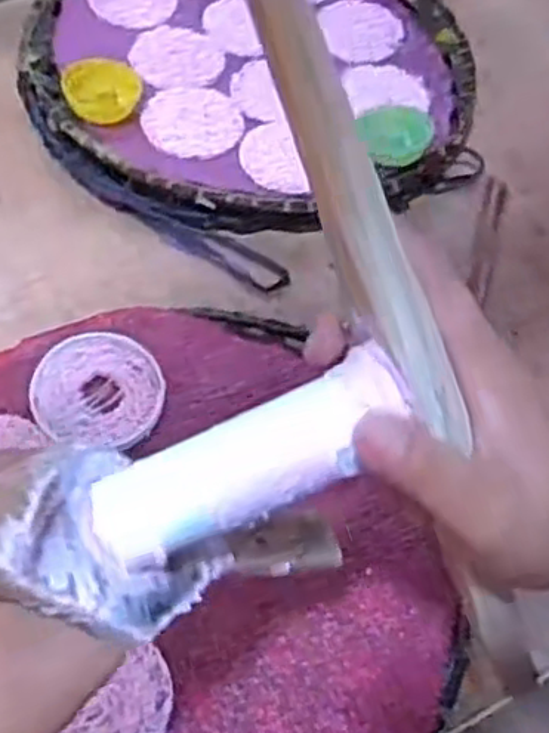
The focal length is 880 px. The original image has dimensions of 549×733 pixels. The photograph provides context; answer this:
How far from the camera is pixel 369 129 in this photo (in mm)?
697

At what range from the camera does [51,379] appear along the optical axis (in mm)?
592

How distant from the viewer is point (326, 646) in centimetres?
51.9

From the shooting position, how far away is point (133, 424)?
0.582 meters

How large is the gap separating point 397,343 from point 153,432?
340mm

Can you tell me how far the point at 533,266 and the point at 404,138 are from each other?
0.145 m

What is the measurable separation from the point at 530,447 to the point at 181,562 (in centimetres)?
12.7

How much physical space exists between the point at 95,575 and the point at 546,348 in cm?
47.8

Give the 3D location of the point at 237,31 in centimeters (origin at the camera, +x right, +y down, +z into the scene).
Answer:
(-3.3, -29.7, 76.9)

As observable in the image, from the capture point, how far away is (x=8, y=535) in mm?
255

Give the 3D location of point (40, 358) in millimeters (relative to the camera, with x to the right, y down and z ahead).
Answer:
(-161, -6, 601)

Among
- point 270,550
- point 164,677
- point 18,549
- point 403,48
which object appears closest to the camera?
point 18,549

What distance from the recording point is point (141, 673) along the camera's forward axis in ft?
1.630

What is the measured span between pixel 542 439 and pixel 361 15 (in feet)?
1.998

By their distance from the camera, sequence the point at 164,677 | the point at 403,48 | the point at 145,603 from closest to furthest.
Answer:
the point at 145,603 → the point at 164,677 → the point at 403,48

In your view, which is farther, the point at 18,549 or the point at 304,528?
the point at 304,528

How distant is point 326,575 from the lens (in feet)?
1.779

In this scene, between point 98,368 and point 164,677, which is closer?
point 164,677

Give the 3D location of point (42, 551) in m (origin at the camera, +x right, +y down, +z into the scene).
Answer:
(-0.069, 0.055, 0.262)

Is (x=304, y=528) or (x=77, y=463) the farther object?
(x=304, y=528)

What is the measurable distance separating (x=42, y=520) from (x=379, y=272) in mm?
128

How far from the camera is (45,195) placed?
698 mm

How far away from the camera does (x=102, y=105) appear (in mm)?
683
